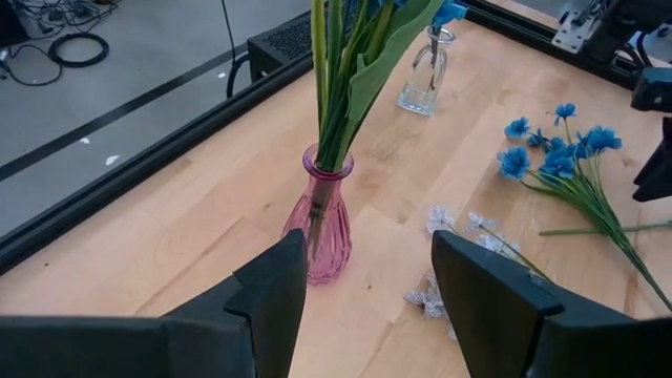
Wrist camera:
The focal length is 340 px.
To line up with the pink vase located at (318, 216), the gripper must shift left.
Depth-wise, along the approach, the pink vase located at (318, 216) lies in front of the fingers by 5in.
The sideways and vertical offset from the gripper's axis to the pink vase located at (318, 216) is 1in left and 2in down.
